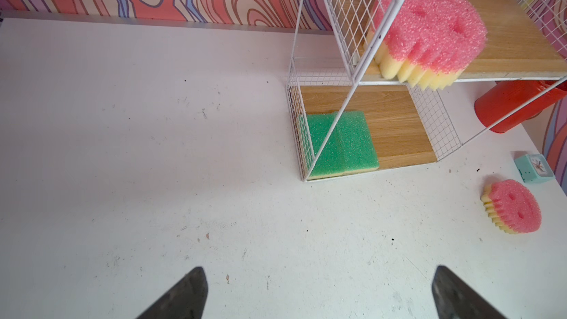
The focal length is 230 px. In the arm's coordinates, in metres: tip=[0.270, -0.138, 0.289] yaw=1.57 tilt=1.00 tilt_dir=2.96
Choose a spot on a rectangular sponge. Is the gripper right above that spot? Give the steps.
Rectangular sponge: at (348, 156)
Spot straight below the gripper: (266, 285)
Offset right in the picture ≈ 0.121 m
Offset up in the picture ≈ 0.190 m
Picture right, in the arm's axes = (cos(yaw), sin(yaw)) = (cos(1.57), sin(1.57)) = (0.001, 1.000)
Picture up, in the arm's axes = (-sin(yaw), cos(yaw)) = (-1.000, 0.001)
Move = offset right × picture right + offset up × picture up = 0.121 × (0.001, 1.000) + 0.190 × (-1.000, 0.001) = (-0.190, 0.121) m
Goal = tip + move = (0.270, -0.138) + (-0.190, 0.121) = (0.080, -0.017) m
Length of the move = √((-0.190)² + 0.121²) = 0.225 m
Lined up (within 0.02 m)? 0.225 ≥ 0.02, so no
